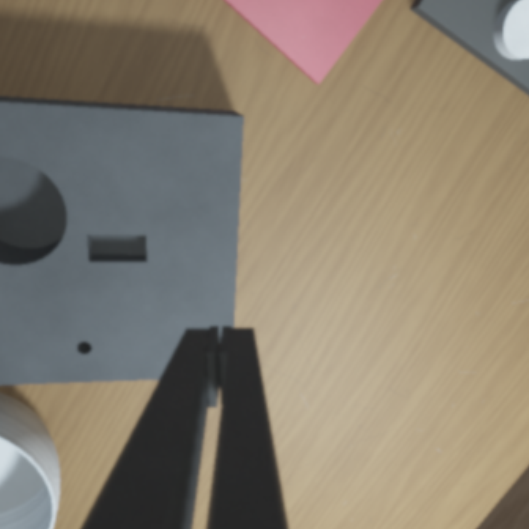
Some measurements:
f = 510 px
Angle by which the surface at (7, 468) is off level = 0°
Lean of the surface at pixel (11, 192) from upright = 90°
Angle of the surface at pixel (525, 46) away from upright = 90°
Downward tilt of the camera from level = 68°
